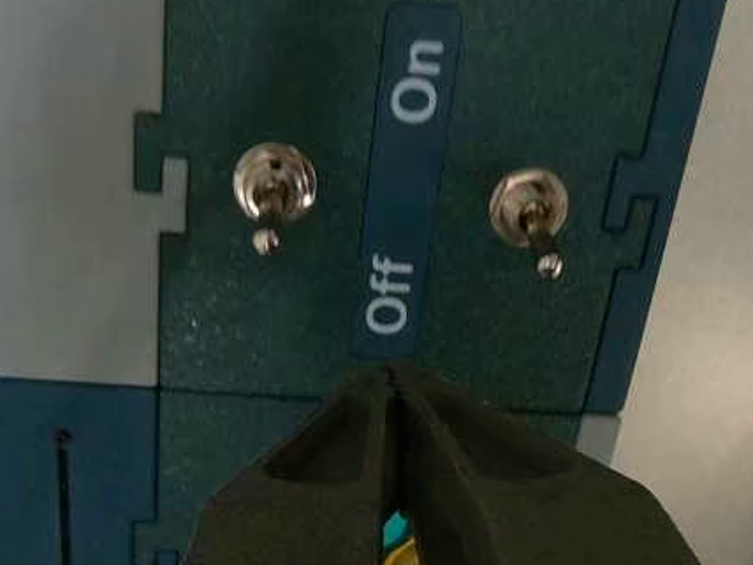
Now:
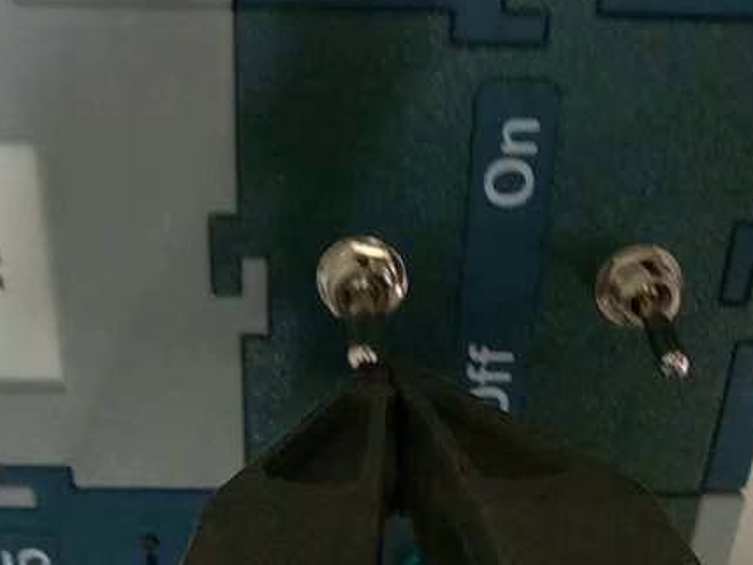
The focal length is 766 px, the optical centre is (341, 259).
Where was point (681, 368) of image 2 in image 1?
[554, 270]
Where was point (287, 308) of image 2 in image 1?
[204, 207]
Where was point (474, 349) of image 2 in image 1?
[376, 259]
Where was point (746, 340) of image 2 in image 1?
[625, 266]
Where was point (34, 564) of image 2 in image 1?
out of view
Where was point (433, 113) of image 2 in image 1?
[347, 30]
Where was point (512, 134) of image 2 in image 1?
[418, 55]
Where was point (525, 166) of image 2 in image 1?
[429, 85]
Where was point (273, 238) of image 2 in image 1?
[194, 139]
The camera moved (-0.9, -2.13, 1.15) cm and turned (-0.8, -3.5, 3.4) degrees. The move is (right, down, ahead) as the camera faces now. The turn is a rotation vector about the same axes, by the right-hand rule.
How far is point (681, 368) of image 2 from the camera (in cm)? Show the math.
Match in image 1: (554, 270)
Lens distortion: small
With the camera's turn undone = (554, 270) rotated by (0.8, 3.5, -3.4) degrees = (605, 245)
Disparity in y = 245 - 368 = -123 px
Pixels from centre = 245 - 259 = -14 px
Depth = (focal length · move down - pixels from centre · move ahead) / disparity = (766 · (-2.13) - (-14) · 1.15) / (-123) = (-1631.58 - (-16.1)) / (-123) = -1615.48 / (-123) = 13.1 cm
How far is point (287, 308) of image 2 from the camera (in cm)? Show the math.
Match in image 1: (204, 207)
Lens distortion: small
With the camera's turn undone = (204, 207) rotated by (0.8, 3.5, -3.4) degrees = (249, 204)
Disparity in y = 204 - 308 = -104 px
Pixels from centre = 204 - 259 = -55 px
Depth = (focal length · move down - pixels from centre · move ahead) / disparity = (766 · (-2.13) - (-55) · 1.15) / (-104) = (-1631.58 - (-63.25)) / (-104) = -1568.33 / (-104) = 15.1 cm
